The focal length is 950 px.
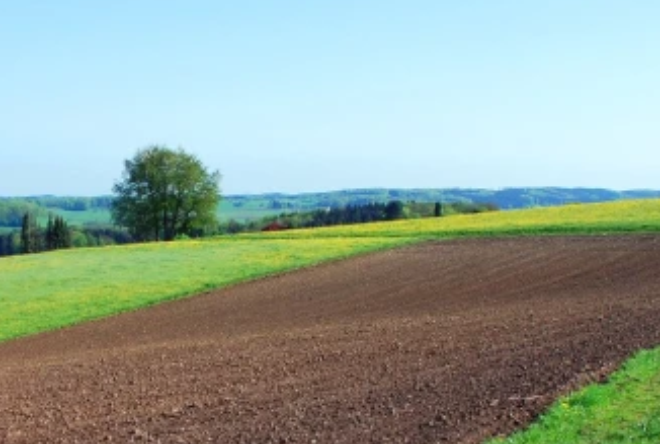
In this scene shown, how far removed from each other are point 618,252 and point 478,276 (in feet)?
30.3

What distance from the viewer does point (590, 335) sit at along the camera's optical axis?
18.8 m

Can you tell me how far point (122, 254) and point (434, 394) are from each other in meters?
46.2

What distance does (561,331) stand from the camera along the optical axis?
19754mm

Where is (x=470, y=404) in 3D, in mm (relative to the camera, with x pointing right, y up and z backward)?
(1828, -2411, -12635)

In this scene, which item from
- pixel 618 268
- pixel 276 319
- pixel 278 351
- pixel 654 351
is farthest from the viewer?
pixel 618 268

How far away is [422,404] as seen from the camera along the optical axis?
12864 millimetres

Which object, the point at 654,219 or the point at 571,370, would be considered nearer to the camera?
the point at 571,370

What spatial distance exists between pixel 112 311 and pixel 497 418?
24.8 meters

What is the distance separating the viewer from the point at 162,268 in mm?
47211

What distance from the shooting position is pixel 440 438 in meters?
10.8

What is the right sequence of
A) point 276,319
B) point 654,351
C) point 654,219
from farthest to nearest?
point 654,219, point 276,319, point 654,351

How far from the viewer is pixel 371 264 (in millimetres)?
46116

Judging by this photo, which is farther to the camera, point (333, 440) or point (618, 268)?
point (618, 268)

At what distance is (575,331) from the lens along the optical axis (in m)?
19.6

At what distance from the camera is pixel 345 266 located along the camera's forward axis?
4576 centimetres

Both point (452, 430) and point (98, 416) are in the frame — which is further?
point (98, 416)

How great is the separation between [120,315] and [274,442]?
22943mm

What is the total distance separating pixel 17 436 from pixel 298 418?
12.7ft

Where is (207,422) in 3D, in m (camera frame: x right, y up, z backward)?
(-1.65, -2.71, -12.55)

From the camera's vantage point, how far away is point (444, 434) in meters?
11.0

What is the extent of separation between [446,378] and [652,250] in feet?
105

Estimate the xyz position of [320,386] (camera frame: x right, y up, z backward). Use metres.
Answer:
(-0.15, -2.60, -14.96)
